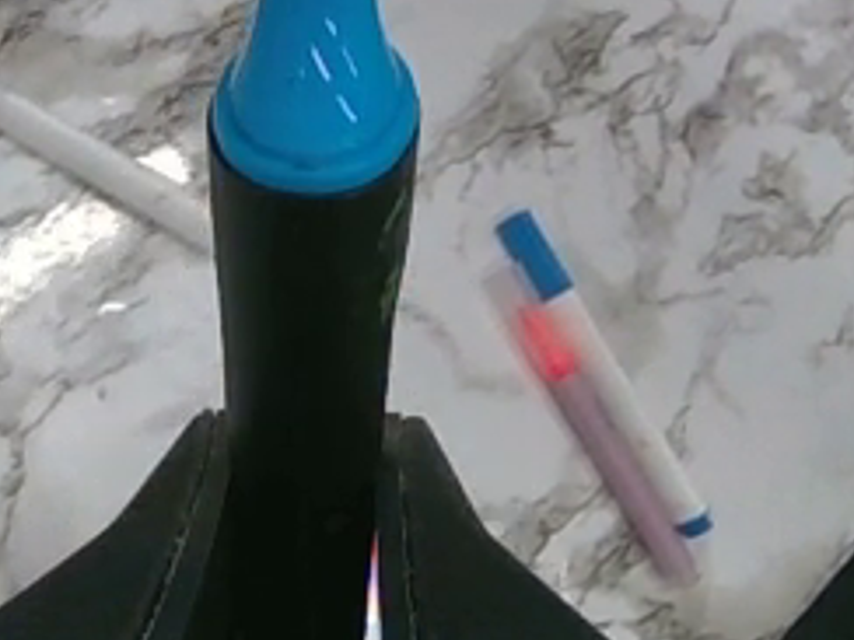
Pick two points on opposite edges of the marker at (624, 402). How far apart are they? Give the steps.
Actual size ~ 12.2 cm
Edges: (511, 219), (706, 534)
Size in pixels = sqrt((706 - 511)**2 + (534 - 219)**2) = 370 px
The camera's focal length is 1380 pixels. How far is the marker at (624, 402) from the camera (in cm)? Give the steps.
Distance from the camera = focal length * actual size / size in pixels = 1380 * 12.2 / 370 = 45.5 cm
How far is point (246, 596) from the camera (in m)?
0.135
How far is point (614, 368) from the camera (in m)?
0.449
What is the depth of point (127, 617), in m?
0.089
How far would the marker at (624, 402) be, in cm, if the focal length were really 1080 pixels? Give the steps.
Distance from the camera = focal length * actual size / size in pixels = 1080 * 12.2 / 370 = 35.6 cm
